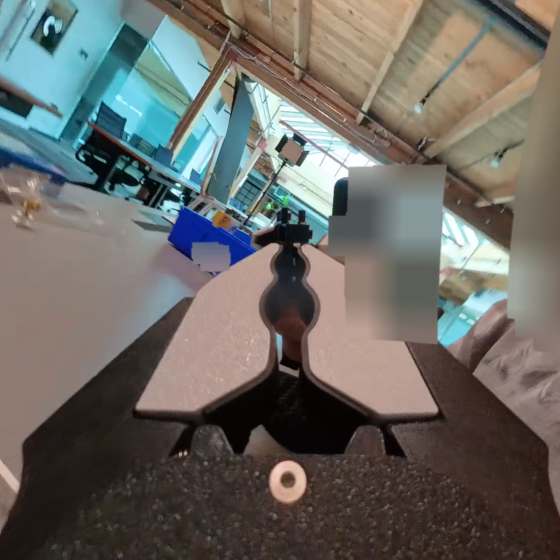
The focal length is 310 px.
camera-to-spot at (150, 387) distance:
69 mm
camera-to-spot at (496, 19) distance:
2050 mm
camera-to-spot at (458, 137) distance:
3710 mm
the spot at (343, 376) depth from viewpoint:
71 mm
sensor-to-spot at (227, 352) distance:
77 mm
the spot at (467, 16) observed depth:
2591 mm
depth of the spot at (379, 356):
76 mm
